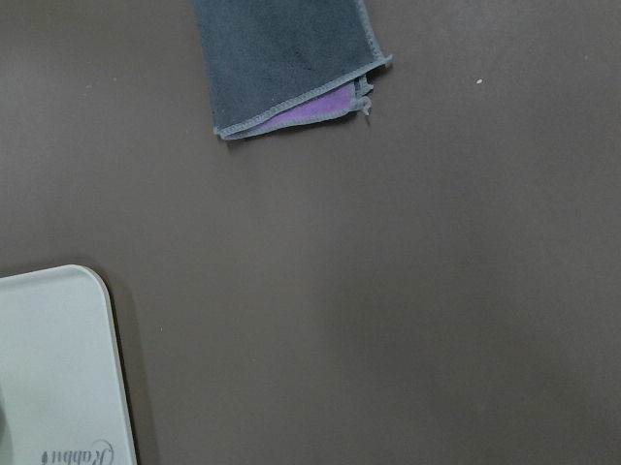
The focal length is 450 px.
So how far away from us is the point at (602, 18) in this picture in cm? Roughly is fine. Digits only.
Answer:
27
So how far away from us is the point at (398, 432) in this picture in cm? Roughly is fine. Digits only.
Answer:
32
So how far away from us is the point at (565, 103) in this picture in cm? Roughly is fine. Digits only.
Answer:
28
